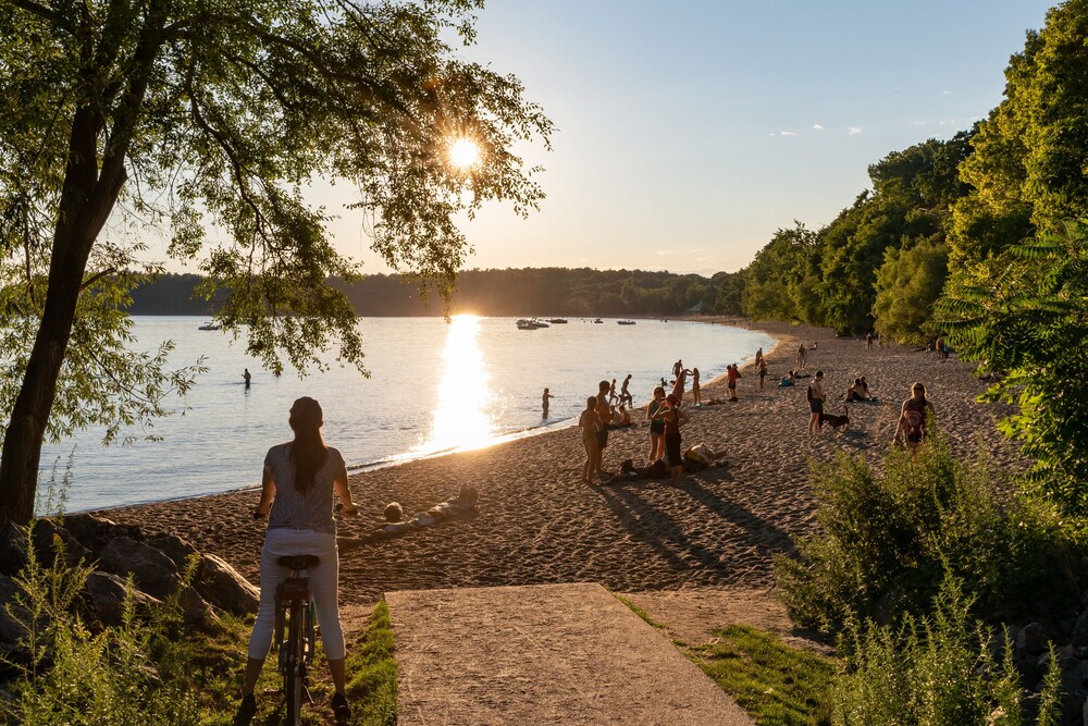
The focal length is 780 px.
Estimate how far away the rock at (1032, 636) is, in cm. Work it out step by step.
Edges: (1015, 639), (1049, 639)
Real size ≈ 26.1 cm
Size in the image = 1049 − 1015 = 34 px
Distance = focal length × real size / size in the image = 780 × 26.1 / 34 = 598.8 cm
